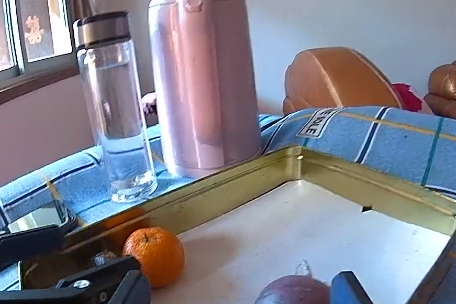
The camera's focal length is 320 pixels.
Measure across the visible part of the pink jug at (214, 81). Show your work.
Physical span ≈ 12.0 cm
Endpoints: (156, 89), (254, 77)
Apparent span = √((254 − 156)² + (89 − 77)²) = 99 px
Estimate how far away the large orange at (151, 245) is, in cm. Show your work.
Physical span ≈ 4.5 cm
Endpoints: (137, 229), (177, 277)
Apparent span = √((177 − 137)² + (277 − 229)²) = 62 px
Depth = focal length × physical span / apparent span = 320 × 4.5 / 62 = 23.2 cm
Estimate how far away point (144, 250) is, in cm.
21.2
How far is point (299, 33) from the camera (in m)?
2.16
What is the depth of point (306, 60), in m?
1.45
